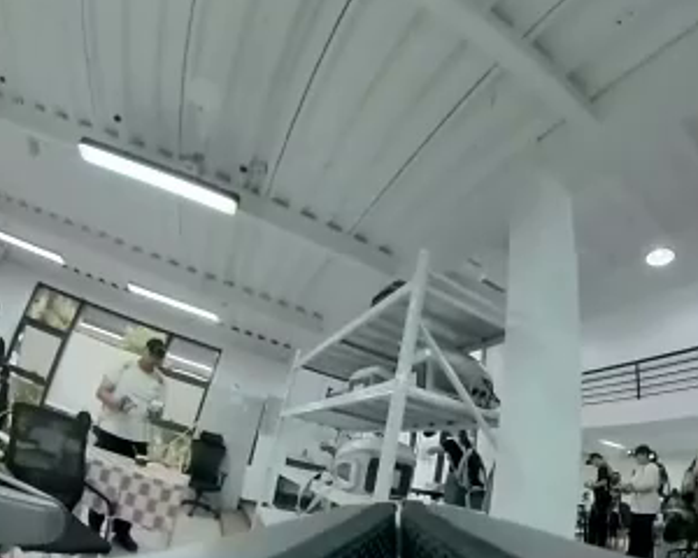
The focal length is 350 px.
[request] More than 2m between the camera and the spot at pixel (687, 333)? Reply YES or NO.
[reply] YES.
